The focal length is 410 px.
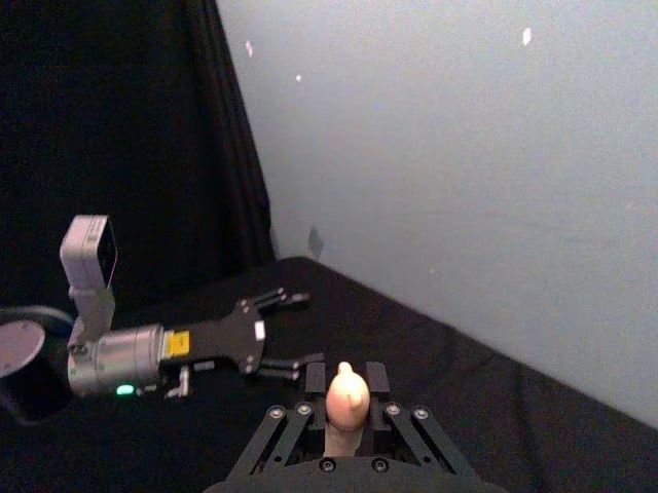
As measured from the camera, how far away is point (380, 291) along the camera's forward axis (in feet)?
2.317

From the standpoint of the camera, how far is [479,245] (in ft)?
1.621

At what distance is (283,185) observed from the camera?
2.966ft

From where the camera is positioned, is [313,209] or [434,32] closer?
[434,32]

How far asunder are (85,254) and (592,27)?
0.421 metres

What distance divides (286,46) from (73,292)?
1.919ft

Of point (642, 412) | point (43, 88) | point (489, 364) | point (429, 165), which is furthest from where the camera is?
point (43, 88)

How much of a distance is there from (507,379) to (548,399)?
46 mm

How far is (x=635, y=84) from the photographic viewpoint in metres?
0.312

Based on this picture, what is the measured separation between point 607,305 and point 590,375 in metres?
0.088

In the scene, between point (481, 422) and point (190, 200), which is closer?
point (481, 422)

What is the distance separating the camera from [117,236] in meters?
0.876

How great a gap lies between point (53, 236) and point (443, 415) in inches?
31.75

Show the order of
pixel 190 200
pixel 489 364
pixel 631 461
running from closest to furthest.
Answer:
pixel 631 461
pixel 489 364
pixel 190 200

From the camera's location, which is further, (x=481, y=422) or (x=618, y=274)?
(x=481, y=422)

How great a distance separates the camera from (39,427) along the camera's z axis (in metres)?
0.493

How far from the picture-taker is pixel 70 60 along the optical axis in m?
0.774

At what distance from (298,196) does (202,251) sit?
30.0 cm

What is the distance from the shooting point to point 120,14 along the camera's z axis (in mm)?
803

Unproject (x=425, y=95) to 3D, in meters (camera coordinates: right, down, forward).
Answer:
(0.119, -0.185, 0.491)

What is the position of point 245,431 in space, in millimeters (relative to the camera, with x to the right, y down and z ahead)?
(-91, 206, 448)

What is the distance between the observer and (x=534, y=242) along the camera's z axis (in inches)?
16.95

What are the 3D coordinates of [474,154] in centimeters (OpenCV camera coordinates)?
(16.8, -10.5, 46.0)
